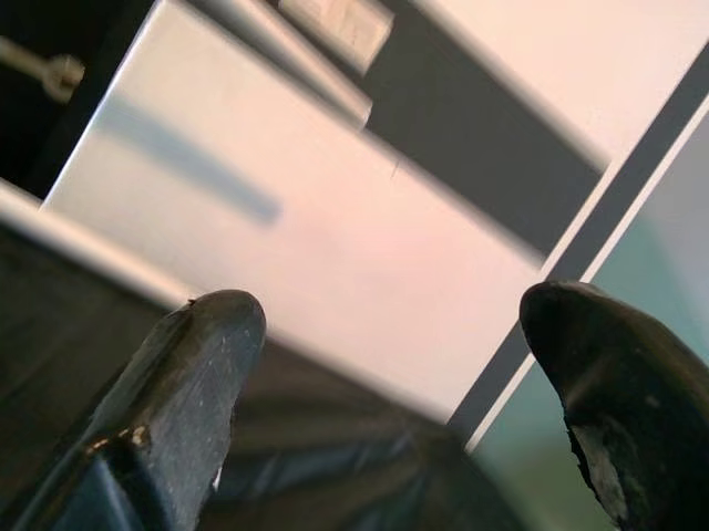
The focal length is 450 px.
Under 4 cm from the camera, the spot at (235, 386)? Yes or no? no
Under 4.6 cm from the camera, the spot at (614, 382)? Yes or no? no
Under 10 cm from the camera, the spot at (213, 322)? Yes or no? yes
